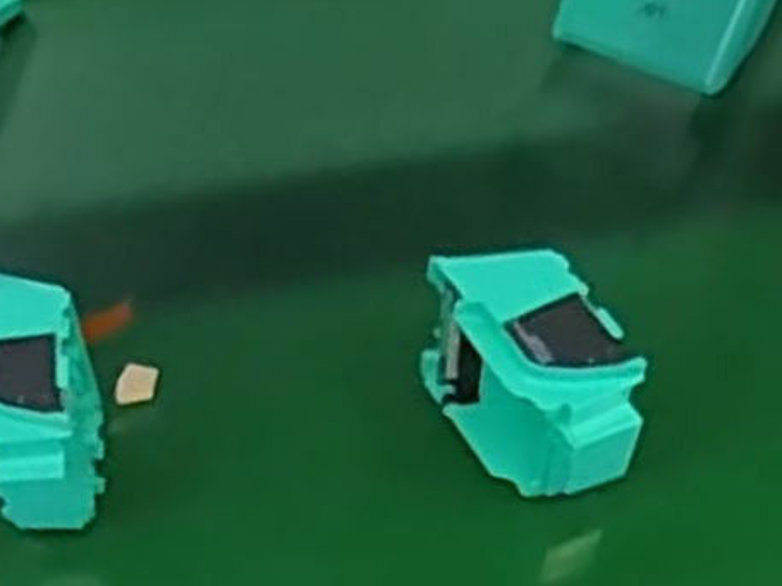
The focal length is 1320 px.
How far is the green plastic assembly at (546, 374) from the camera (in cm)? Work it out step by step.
Endpoints: (533, 249), (532, 499)
True size ≈ 8.7 cm
Apparent size = √((533 − 532)² + (499 − 249)²) = 250 px
Distance = focal length × true size / apparent size = 1320 × 8.7 / 250 = 45.9 cm
